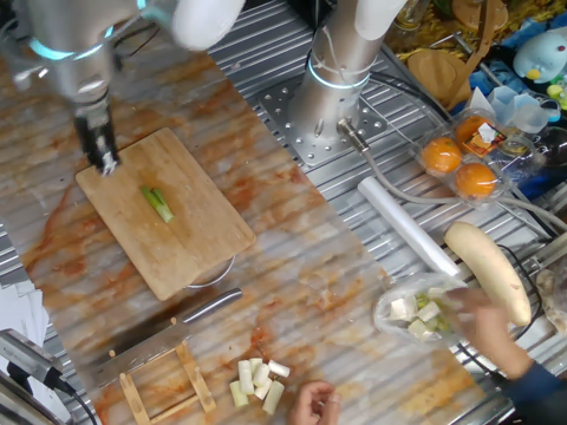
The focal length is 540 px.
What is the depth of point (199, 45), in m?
0.643
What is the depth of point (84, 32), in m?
0.647
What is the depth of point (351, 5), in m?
0.911
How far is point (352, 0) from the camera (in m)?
0.901
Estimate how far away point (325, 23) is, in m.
1.013
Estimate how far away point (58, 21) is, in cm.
62.4
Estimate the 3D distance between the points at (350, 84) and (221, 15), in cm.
52.3
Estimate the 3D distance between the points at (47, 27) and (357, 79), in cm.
64.9
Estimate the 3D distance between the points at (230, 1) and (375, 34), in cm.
44.5
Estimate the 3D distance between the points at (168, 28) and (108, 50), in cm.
11.0
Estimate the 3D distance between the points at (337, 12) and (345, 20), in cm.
2.4
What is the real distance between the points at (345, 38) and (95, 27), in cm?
51.1
